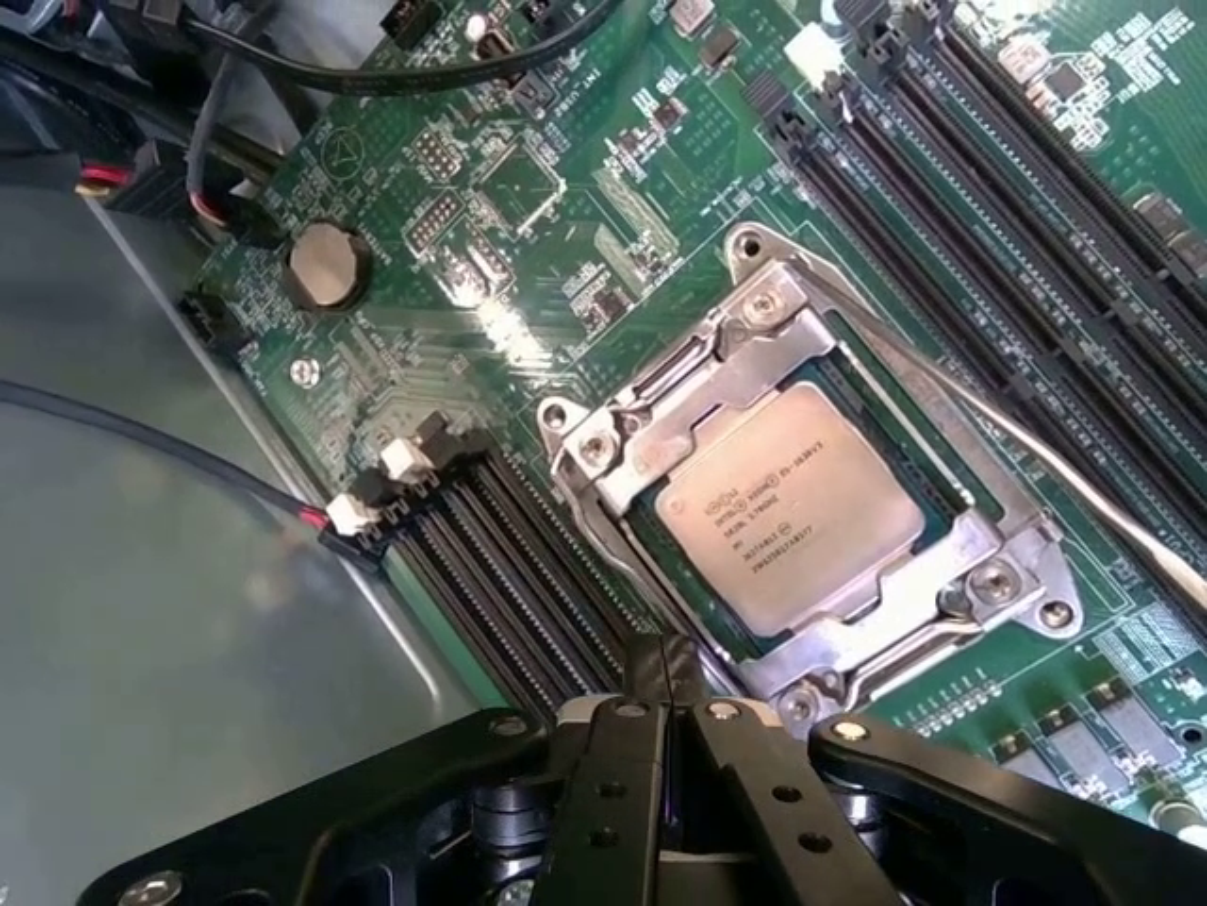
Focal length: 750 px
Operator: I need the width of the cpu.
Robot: 43 mm
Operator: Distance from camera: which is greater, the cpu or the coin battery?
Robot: the coin battery
